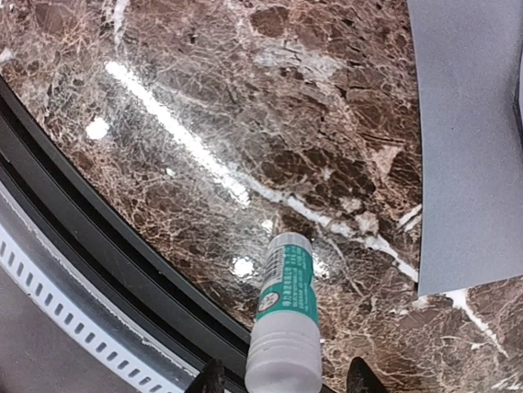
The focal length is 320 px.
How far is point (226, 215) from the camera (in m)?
0.159
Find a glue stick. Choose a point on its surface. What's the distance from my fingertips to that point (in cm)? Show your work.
Where the fingertips would meet: pixel (285, 372), depth ≈ 9.4 cm
Glue stick: pixel (286, 313), depth ≈ 10.4 cm
Ahead = object depth - fingertip depth = 10.4 - 9.4 = 1.0 cm
Right of the fingertips ≈ 0.0 cm
Down from the fingertips ≈ -1.7 cm
Straight-line distance = √(ahead² + right² + down²) = √(1.0² + 0.0² + (-1.7)²) = 2.0 cm
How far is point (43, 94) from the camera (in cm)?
13.7
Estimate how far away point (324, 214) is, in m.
0.157
